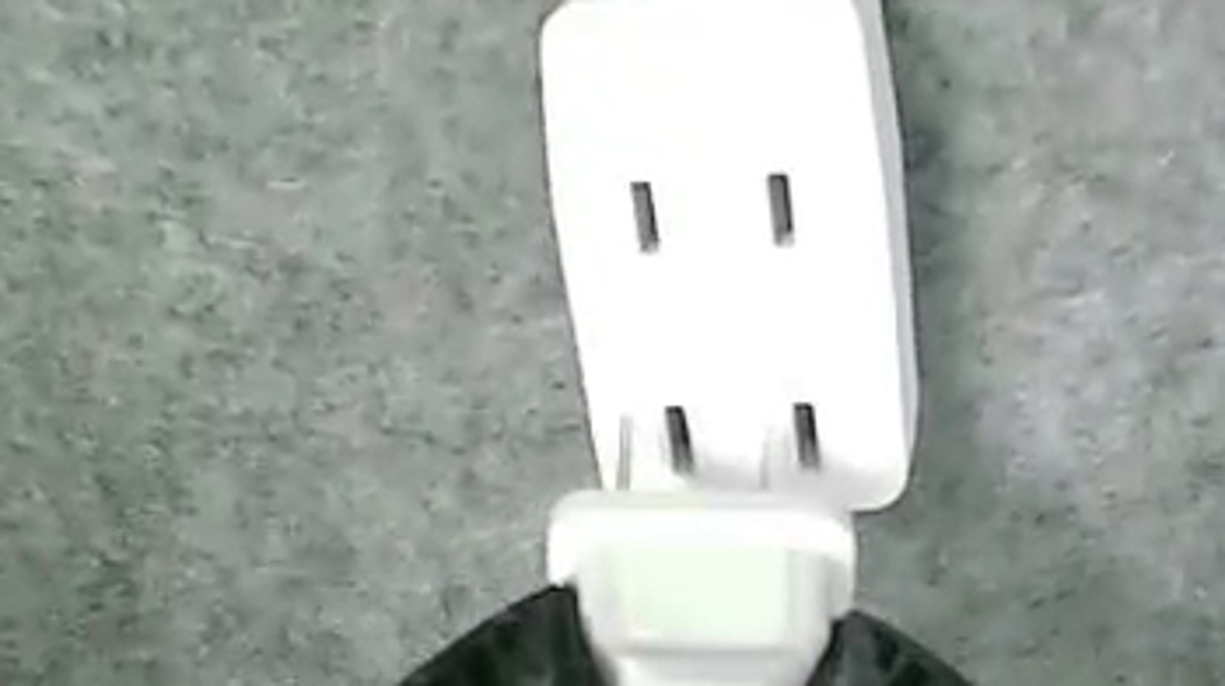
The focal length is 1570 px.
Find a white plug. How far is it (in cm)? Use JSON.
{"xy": [715, 75], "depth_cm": 13.0}
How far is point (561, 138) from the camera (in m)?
0.133
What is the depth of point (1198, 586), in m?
0.174
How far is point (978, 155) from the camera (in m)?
0.153
